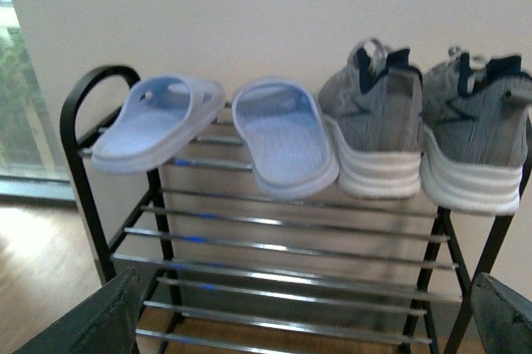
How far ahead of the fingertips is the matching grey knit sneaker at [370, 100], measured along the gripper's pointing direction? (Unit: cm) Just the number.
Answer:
27.0
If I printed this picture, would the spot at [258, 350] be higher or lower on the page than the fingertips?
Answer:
lower
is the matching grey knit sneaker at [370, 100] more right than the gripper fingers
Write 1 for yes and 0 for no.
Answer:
1
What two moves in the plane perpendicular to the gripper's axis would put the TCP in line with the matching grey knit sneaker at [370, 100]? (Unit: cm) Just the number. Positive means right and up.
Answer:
[7.6, -3.6]
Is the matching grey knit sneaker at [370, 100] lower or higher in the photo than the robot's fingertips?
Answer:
higher
